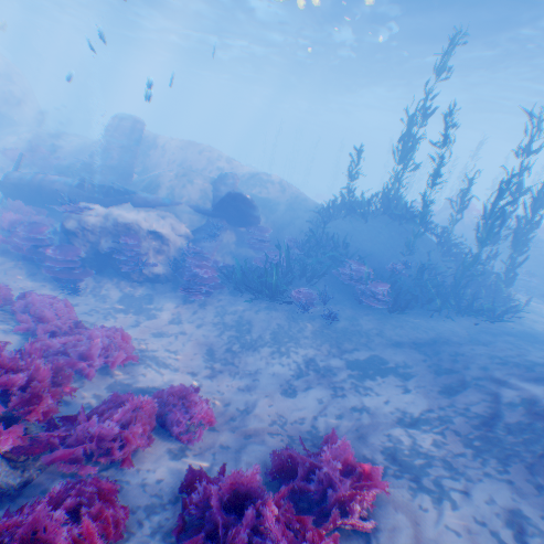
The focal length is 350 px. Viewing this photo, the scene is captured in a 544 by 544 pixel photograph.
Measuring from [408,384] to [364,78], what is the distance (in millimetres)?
38633

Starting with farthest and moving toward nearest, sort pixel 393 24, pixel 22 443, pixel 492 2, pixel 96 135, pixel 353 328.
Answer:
pixel 96 135
pixel 393 24
pixel 492 2
pixel 353 328
pixel 22 443

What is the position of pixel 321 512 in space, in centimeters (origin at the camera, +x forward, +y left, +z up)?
(416, -62, -302)

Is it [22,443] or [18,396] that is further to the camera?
[18,396]

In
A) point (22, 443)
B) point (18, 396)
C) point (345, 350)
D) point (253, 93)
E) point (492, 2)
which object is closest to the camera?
point (22, 443)

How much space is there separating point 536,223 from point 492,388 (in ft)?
29.9

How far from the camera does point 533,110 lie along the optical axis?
35218 mm

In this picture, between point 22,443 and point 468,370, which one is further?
point 468,370

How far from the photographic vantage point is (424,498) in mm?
4377

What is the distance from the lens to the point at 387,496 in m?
4.29

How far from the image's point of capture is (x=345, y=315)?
36.7 ft

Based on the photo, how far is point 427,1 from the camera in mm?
20020

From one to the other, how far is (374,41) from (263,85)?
1237 inches

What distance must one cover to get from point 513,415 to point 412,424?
166 centimetres

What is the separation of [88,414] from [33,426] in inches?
27.0

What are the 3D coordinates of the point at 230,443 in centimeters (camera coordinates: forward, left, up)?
(570, 70, -288)

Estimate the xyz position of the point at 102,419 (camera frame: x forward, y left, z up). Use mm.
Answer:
(4834, 2369, -2082)

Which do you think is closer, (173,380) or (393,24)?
(173,380)

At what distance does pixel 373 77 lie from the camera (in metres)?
37.1

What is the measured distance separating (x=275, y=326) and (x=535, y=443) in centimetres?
695

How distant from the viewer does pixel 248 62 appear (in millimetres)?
43198

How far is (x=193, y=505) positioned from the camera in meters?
3.64

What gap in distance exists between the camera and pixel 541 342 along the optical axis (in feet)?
32.0
